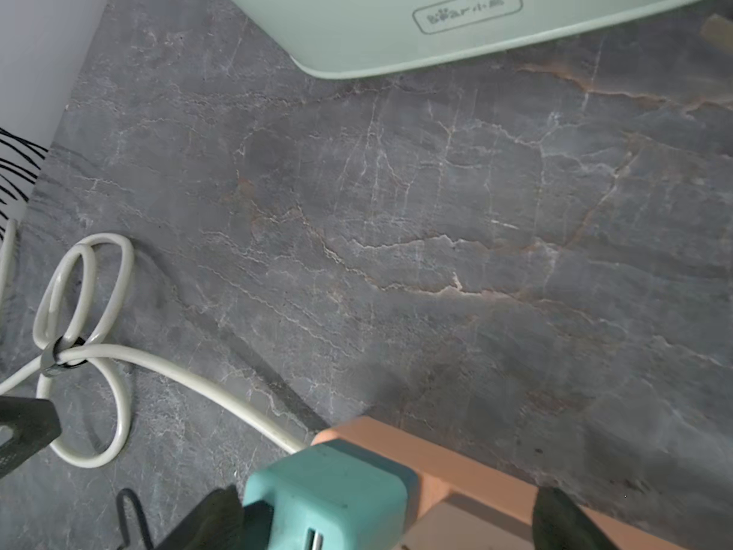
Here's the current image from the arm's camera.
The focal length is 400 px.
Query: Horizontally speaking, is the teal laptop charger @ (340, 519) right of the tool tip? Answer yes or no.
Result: No
